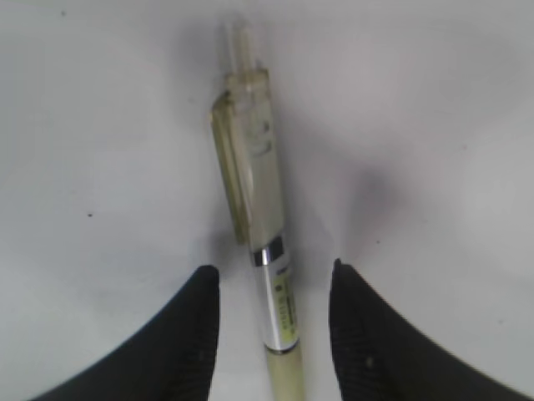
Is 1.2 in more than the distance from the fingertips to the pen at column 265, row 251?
yes
